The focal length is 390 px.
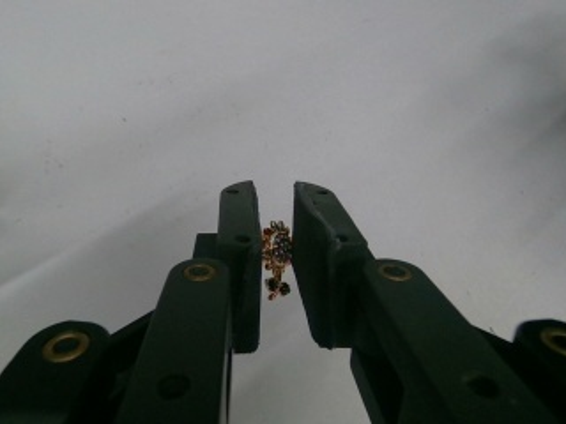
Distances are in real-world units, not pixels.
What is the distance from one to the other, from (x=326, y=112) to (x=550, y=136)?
0.498 feet

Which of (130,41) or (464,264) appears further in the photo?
(464,264)

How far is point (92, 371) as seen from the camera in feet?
0.176

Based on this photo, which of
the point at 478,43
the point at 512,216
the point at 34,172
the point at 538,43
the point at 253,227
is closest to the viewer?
the point at 253,227

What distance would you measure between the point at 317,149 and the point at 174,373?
14.0cm

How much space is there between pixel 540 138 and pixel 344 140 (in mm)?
136

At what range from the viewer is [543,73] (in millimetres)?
268

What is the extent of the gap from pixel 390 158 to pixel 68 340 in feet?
0.545

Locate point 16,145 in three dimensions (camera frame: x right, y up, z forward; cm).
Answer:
(-9.6, 2.4, 12.9)

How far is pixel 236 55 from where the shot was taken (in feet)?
0.590

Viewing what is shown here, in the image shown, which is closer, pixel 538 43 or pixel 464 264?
pixel 464 264

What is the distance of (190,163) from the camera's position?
0.152 metres

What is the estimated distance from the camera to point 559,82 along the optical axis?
271 mm

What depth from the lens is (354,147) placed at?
7.35 inches

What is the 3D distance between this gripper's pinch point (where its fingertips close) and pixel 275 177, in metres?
0.055

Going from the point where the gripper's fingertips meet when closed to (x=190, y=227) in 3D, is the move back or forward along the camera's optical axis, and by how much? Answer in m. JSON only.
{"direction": "forward", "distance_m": 0.031}

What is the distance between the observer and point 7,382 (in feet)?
0.161

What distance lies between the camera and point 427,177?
19.7 cm

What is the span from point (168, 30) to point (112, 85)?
0.134ft

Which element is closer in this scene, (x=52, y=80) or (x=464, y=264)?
(x=52, y=80)

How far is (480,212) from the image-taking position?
0.202 metres

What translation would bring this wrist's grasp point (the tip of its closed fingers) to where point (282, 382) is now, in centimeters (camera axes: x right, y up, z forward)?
(0.0, -5.9, 2.5)

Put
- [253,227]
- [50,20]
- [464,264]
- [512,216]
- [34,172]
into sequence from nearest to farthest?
[253,227]
[34,172]
[50,20]
[464,264]
[512,216]

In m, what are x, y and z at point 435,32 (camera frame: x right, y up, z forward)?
(0.093, 0.110, 0.242)

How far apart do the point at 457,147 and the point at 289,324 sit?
0.447 feet

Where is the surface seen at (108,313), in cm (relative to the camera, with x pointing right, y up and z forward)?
(-5.8, -3.4, 12.3)

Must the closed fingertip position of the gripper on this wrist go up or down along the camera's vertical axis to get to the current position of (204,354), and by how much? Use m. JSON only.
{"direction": "down", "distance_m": 0.018}
